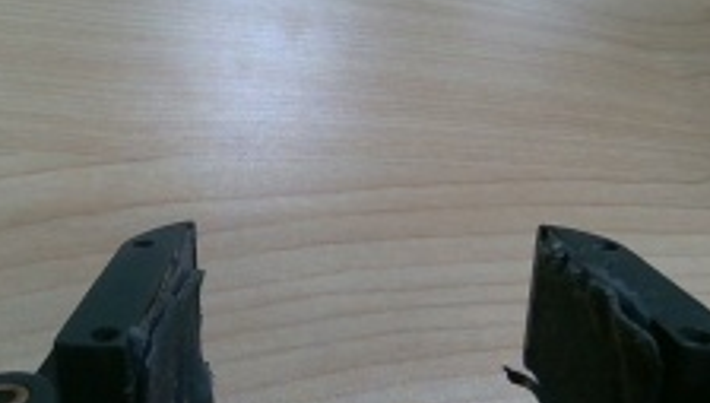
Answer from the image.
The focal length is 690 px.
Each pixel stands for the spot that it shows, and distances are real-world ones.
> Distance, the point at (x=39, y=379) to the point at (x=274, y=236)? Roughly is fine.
8 centimeters
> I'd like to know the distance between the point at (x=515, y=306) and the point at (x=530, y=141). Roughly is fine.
6 centimeters
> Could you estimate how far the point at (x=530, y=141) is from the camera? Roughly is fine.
20 centimeters
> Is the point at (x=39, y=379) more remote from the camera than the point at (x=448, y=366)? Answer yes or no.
No
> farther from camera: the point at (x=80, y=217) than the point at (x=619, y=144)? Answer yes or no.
No
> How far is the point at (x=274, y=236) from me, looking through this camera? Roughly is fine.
15 centimeters
